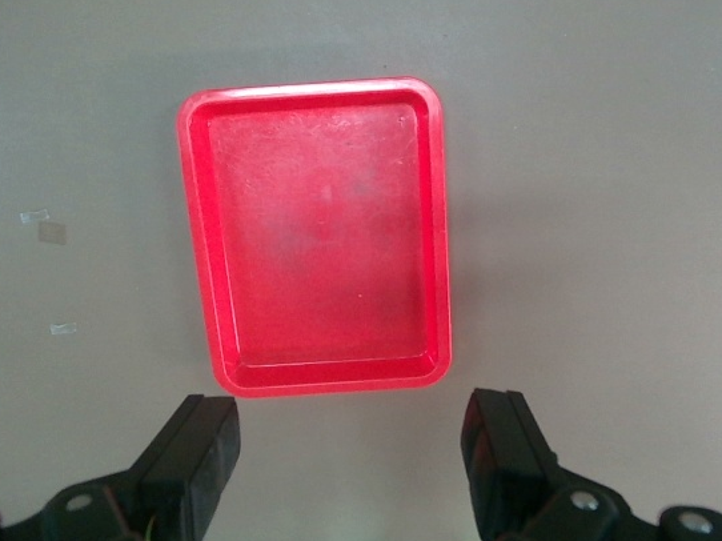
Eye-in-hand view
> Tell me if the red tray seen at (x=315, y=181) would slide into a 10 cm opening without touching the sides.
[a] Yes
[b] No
b
